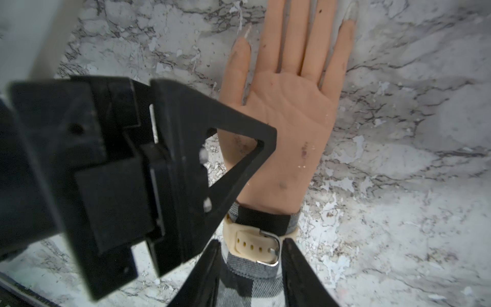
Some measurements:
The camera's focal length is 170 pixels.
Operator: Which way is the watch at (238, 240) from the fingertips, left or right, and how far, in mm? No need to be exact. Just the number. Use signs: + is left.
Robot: 6
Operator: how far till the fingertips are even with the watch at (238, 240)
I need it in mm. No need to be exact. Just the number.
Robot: 17
